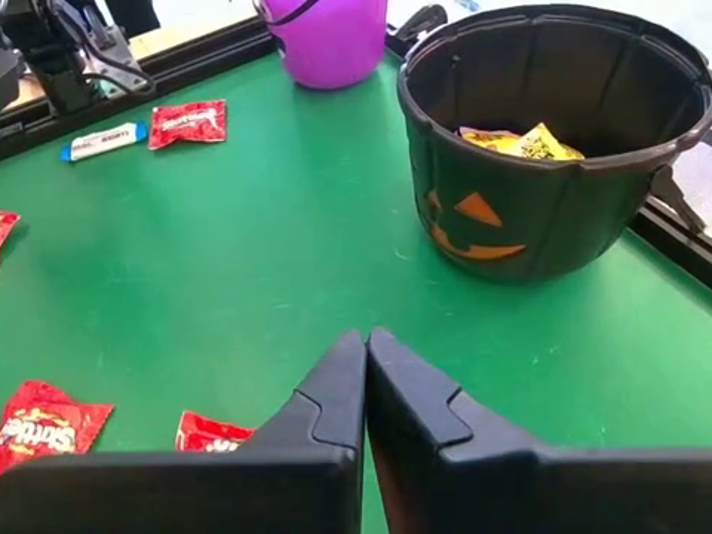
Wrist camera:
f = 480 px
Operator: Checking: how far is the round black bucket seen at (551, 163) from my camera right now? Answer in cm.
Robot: Approximately 25.2 cm
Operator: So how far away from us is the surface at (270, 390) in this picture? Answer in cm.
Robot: Approximately 33.1 cm
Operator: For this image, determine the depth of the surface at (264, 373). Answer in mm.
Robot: Approximately 341 mm
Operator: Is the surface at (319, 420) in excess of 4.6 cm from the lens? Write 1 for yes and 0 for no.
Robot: 1
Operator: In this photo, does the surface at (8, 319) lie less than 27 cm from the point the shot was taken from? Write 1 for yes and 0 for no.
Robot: 0
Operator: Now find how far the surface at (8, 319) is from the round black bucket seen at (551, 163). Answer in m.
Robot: Approximately 0.425 m
